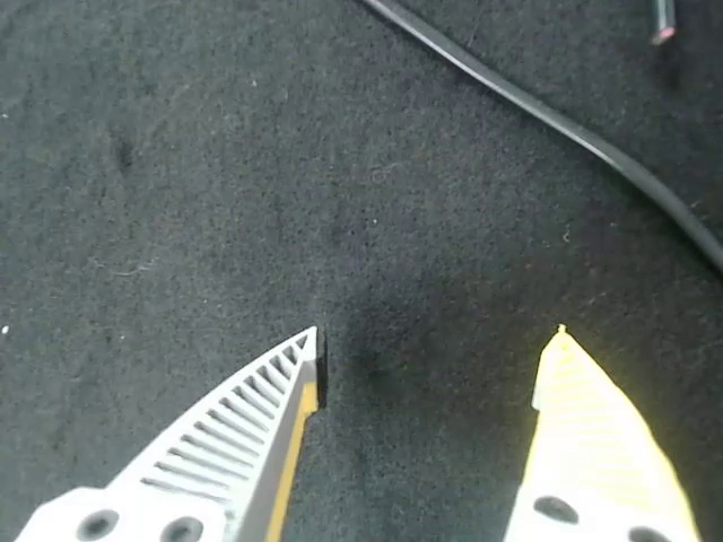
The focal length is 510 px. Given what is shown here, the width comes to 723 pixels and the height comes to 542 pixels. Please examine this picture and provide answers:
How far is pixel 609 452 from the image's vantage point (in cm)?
8.5

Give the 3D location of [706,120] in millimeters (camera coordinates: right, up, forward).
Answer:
(79, 32, 114)

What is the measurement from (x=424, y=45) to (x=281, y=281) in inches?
2.68

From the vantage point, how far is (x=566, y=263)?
120mm

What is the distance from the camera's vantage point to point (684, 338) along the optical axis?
11.5cm

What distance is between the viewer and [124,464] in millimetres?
143

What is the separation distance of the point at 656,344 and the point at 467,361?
0.042 m

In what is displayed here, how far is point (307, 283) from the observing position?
0.132 m

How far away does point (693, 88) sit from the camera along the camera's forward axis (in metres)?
0.114

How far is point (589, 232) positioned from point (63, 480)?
15.5 cm

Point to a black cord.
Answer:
(542, 113)

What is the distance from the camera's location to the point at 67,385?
0.146 m

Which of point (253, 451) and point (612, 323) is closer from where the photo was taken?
point (253, 451)

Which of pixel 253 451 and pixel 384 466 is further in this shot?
pixel 384 466

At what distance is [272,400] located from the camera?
0.330ft

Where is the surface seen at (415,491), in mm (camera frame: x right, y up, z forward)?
(16, -56, 127)

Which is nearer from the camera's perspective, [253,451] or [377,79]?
[253,451]

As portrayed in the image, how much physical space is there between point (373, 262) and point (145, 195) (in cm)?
6.5
